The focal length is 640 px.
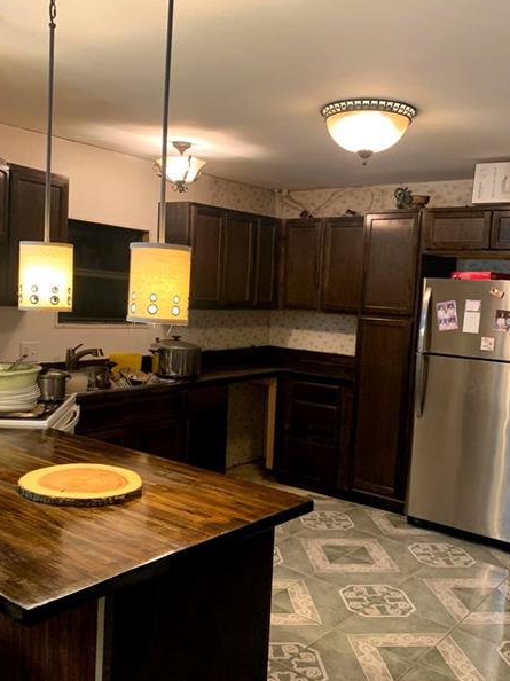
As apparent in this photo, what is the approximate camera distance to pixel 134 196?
4651 mm

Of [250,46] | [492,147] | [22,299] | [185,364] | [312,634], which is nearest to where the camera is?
[22,299]

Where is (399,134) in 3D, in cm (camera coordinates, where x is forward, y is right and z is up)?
(303, 68, 97)

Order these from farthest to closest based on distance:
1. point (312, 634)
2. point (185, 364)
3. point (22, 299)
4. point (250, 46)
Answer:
1. point (185, 364)
2. point (312, 634)
3. point (250, 46)
4. point (22, 299)

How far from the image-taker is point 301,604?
3211mm

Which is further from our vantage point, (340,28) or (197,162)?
(197,162)

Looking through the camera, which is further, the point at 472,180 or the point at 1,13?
the point at 472,180

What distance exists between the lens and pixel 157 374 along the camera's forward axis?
448cm

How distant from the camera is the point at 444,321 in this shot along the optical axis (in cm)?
423

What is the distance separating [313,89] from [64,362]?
2388mm

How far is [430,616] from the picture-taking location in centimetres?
316

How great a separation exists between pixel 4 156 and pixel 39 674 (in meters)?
3.10

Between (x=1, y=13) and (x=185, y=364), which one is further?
(x=185, y=364)

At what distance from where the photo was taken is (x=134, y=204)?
4657 millimetres

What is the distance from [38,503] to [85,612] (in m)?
0.42

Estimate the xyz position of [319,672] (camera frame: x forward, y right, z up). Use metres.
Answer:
(2.65, 0.27, -1.39)

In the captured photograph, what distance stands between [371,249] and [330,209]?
0.93m

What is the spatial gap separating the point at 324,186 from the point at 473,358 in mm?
2144

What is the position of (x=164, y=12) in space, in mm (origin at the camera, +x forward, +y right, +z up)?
(2166, -303, 1098)

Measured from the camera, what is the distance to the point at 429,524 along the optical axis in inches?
173

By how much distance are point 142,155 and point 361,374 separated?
7.41ft

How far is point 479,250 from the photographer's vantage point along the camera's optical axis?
4.26 meters

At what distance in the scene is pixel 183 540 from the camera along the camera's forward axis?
1.60 metres
